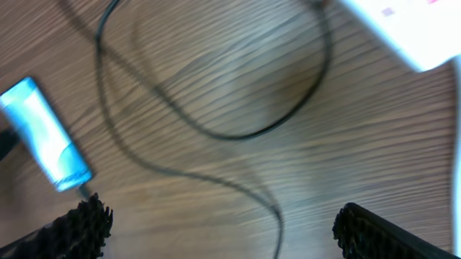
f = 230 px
<question>How far do the fingertips need to slide left or right to match up with the phone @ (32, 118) in cm? No need to be exact. Format: JSON Use signs: + is right.</question>
<answer>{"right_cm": -27}</answer>
<question>How far to go forward till I'm level with the phone in cm? No need to be exact. Format: JSON</question>
<answer>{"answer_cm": 22}</answer>
